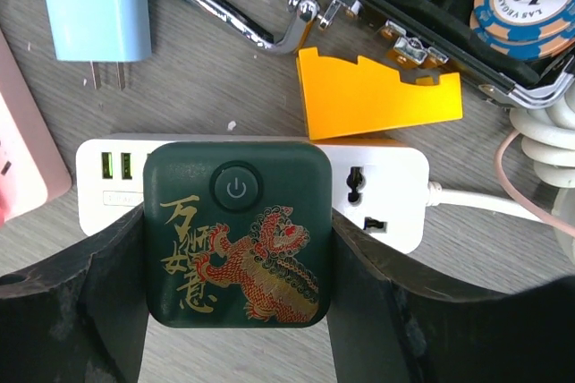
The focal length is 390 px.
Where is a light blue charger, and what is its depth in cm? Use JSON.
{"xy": [96, 7], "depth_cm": 16.4}
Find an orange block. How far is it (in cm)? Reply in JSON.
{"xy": [376, 91], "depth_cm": 16.0}
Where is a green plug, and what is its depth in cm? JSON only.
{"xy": [237, 232], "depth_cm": 11.0}
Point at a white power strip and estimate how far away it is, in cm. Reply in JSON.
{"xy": [379, 193], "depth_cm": 17.0}
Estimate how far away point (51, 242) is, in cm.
22.1
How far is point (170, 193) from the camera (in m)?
0.111
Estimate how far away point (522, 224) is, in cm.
19.6
